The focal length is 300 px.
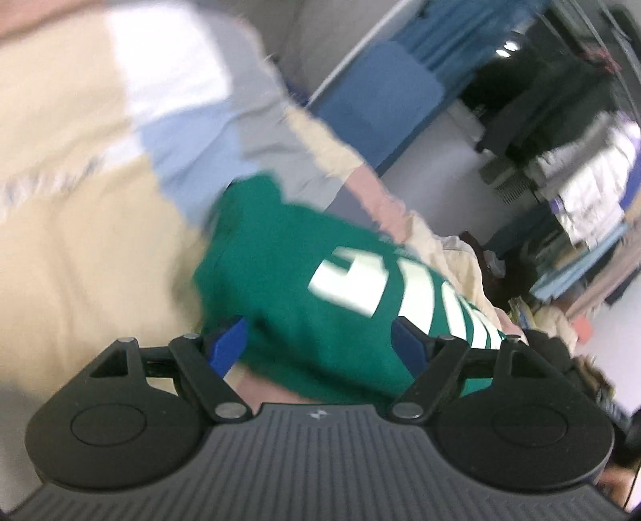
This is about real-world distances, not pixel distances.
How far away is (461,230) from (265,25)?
2.078 meters

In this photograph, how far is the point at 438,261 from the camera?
2.090 feet

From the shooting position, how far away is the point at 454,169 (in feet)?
6.825

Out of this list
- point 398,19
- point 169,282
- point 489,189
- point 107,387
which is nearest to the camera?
point 107,387

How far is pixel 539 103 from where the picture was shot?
92.6 cm

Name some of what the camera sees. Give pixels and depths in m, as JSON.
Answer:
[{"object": "patchwork quilt", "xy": [100, 249], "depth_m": 0.183}]

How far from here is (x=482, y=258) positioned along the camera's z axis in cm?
202.8

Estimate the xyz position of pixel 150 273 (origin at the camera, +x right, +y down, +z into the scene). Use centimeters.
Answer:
(-13.2, 1.8, 20.6)

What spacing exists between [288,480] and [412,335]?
8.5 cm

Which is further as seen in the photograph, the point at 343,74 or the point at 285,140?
the point at 343,74

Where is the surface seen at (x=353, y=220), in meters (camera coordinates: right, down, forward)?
(0.053, -0.048, 0.482)

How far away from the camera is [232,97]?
364 millimetres

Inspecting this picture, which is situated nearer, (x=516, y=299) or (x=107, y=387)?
(x=107, y=387)

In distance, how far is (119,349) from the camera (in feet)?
0.255

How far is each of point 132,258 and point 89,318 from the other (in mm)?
65

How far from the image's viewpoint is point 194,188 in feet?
0.957

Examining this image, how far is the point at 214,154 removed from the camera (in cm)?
33.3

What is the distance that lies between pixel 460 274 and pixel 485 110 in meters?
1.436
